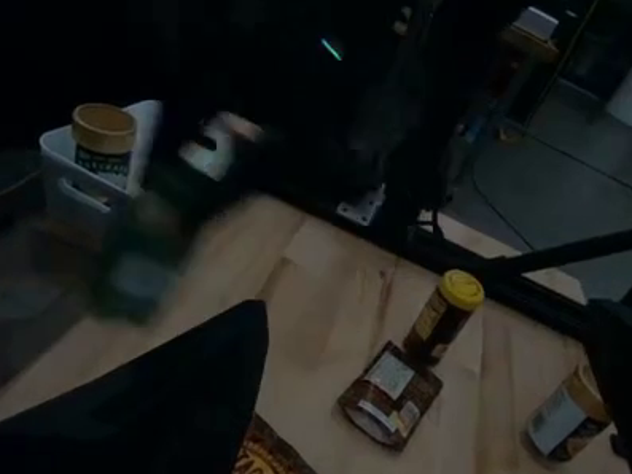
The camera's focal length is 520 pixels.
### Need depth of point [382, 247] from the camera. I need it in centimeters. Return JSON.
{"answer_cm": 74.3}

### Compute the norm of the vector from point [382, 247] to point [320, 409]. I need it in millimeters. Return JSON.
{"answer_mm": 308}

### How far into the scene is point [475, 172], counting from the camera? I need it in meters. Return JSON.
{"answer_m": 3.338}

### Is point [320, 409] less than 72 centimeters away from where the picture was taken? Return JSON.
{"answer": true}

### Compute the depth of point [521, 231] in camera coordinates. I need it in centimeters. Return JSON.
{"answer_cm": 287.9}

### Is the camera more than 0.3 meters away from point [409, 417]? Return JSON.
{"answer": true}

